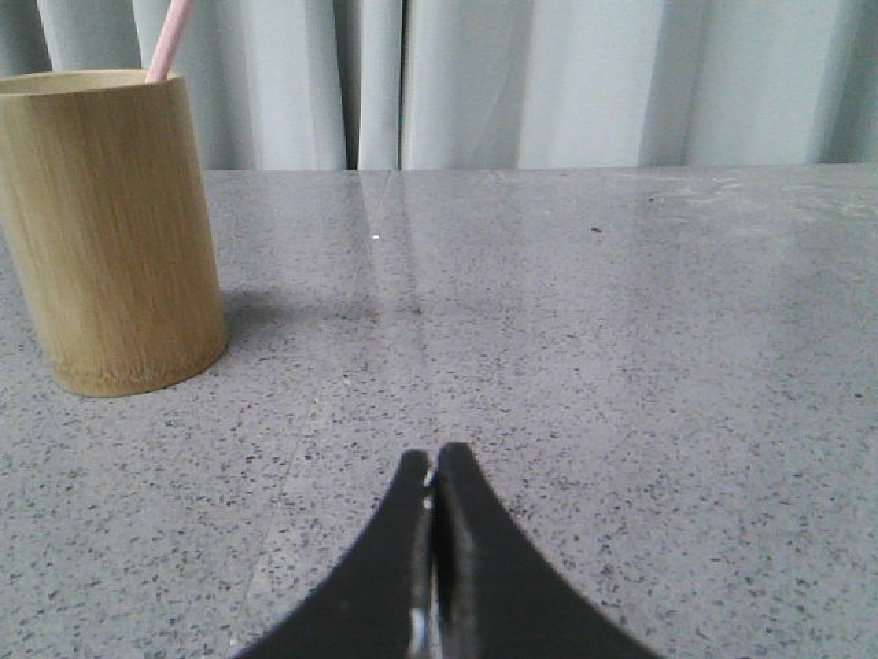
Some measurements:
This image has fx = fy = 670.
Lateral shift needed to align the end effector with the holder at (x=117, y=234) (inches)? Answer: Left by 5.1in
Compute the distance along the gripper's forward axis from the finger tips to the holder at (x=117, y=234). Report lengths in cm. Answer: About 16.4cm
